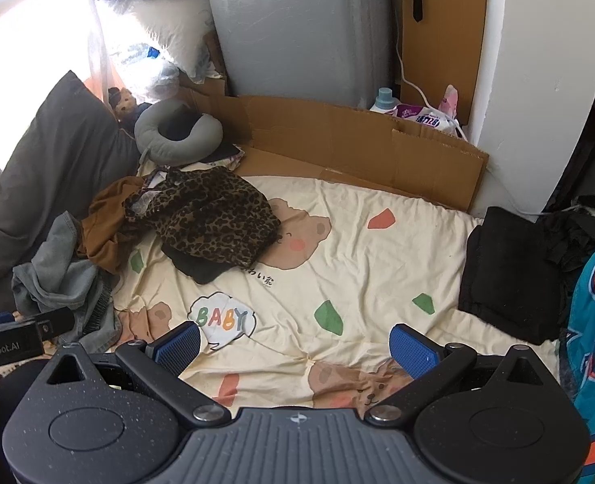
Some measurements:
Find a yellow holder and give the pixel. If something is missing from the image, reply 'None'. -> None
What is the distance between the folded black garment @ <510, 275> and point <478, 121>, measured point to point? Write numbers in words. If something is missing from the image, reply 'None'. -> Thirty-eight centimetres
